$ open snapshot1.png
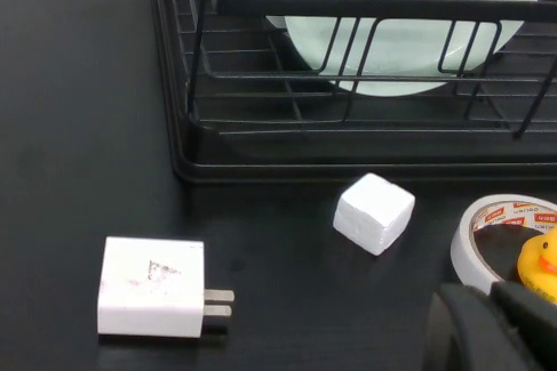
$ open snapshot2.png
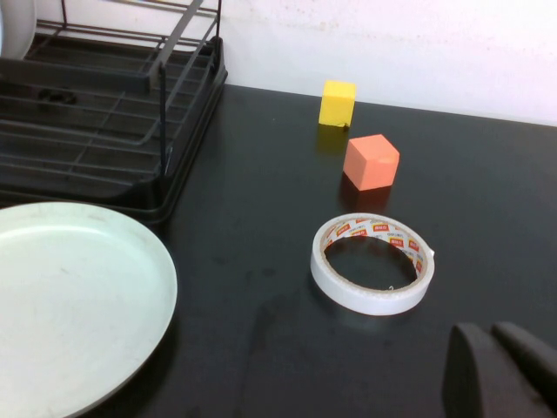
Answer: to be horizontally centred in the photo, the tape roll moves left.
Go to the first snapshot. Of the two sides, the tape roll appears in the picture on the right.
